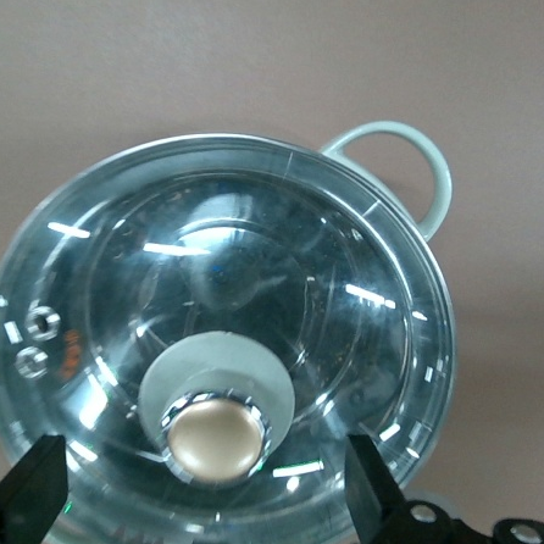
- Ignore everything else; how wide is the tan knob at 215,438?
A) 3.1 inches
B) 1.4 inches
C) 0.3 inches
D) 0.6 inches
- B)
- What's the range from the camera to the tan knob at 215,438?
A) 7.0 inches
B) 3.5 inches
- A)
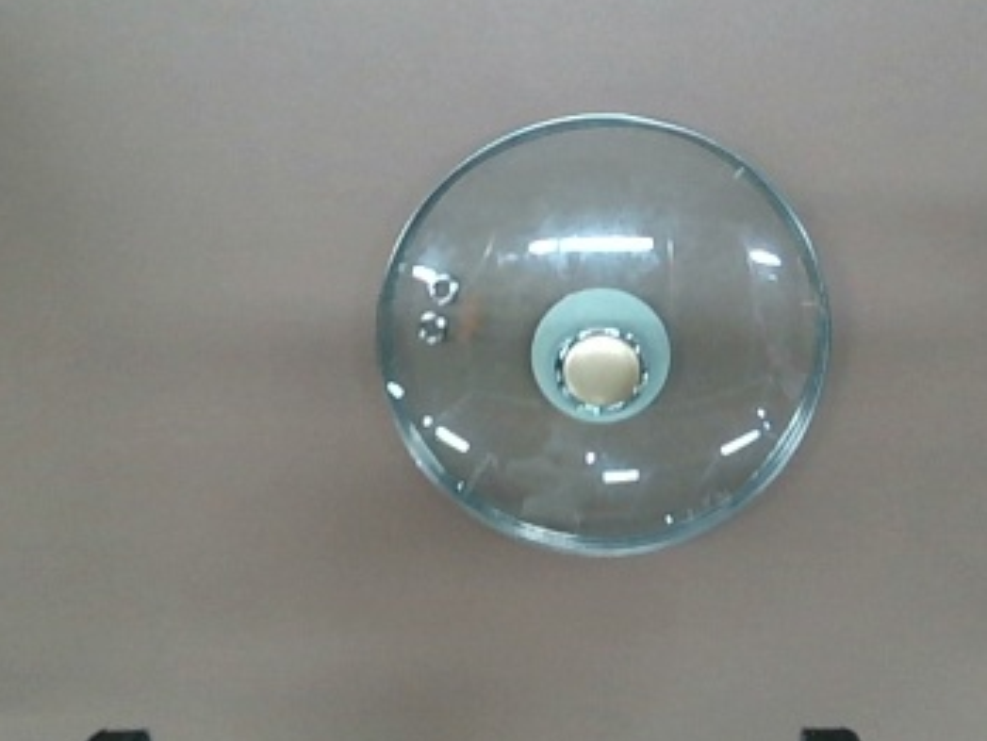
- Ignore everything else; how wide is the lid at 485,417?
A) 5.7 inches
B) 9.3 inches
- B)
- What's the range from the camera to the lid at 485,417?
A) 3.5 inches
B) 12.3 inches
C) 6.5 inches
D) 23.3 inches
- D)
